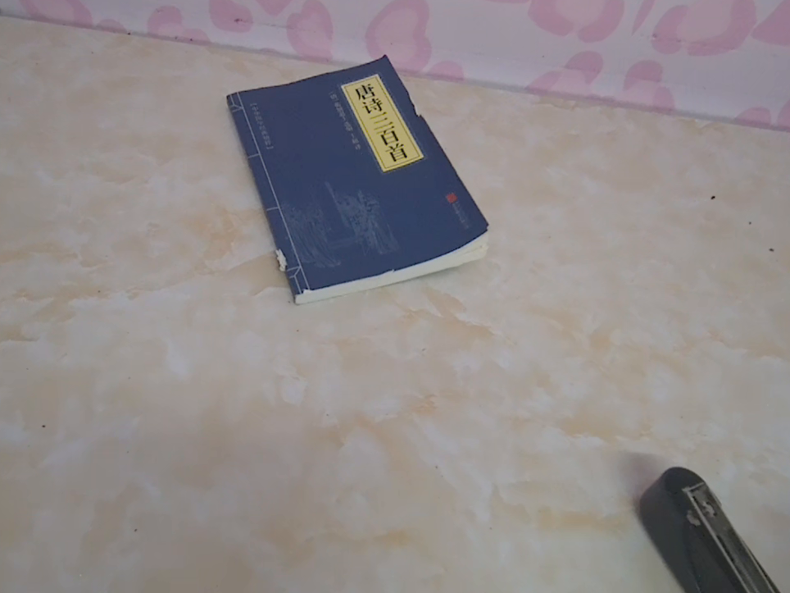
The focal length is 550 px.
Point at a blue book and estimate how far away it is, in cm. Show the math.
Pixel: (374, 216)
Edge pixels: (263, 205), (440, 148)
Apparent size = sqrt((440 - 263)^2 + (205 - 148)^2) = 186 px
Real size: about 12.8 cm
Depth = focal length * real size / apparent size = 550 * 12.8 / 186 = 37.8 cm
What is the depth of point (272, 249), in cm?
35.4
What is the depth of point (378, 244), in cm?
34.8
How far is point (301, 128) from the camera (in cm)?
39.8
